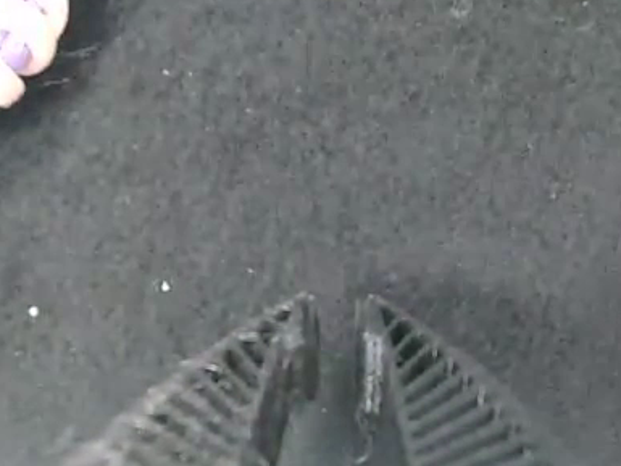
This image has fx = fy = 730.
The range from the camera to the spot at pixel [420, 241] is 0.142 m.
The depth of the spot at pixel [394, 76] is 0.145 m.
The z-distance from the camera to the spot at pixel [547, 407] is 0.137 m.
